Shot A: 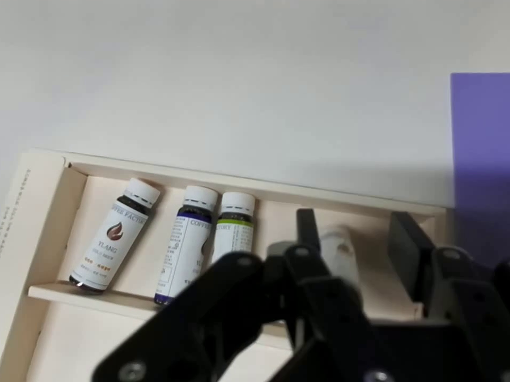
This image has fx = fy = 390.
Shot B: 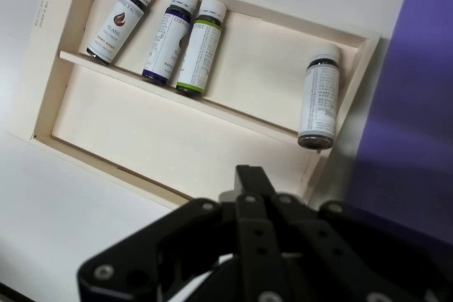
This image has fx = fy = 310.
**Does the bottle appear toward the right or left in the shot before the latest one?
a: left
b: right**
a

